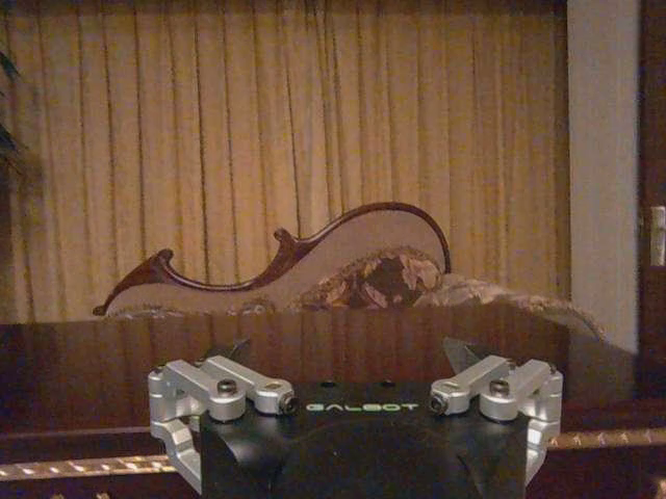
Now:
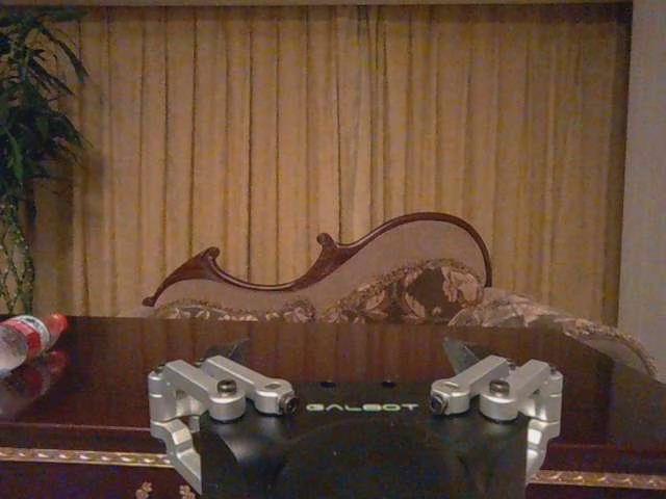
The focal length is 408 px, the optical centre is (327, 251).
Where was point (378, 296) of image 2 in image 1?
[338, 289]
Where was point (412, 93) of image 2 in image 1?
[363, 85]
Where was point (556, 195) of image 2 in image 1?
[507, 182]
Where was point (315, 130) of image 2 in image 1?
[268, 125]
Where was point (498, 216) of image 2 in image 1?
[454, 205]
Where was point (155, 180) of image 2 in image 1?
[101, 183]
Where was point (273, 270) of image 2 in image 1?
[230, 270]
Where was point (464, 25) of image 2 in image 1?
[411, 18]
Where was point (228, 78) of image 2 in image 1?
[174, 74]
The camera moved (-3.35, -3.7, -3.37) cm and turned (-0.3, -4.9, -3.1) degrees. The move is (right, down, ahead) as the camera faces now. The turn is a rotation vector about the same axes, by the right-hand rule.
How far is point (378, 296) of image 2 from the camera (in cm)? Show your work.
Same point in image 1: (338, 289)
Lens distortion: small
With the camera's turn undone = (338, 289) rotated by (0.3, 4.9, 3.1) degrees = (371, 289)
Shift in x = 371 - 378 = -7 px, too small to triangulate
Depth by eye ≈ 172.6 cm
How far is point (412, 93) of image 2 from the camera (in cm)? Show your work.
Same point in image 1: (363, 85)
Lens distortion: small
With the camera's turn undone = (363, 85) rotated by (0.3, 4.9, 3.1) degrees = (408, 84)
Shift in y = 84 - 93 = -9 px, too small to triangulate
Depth by eye ≈ 246.7 cm
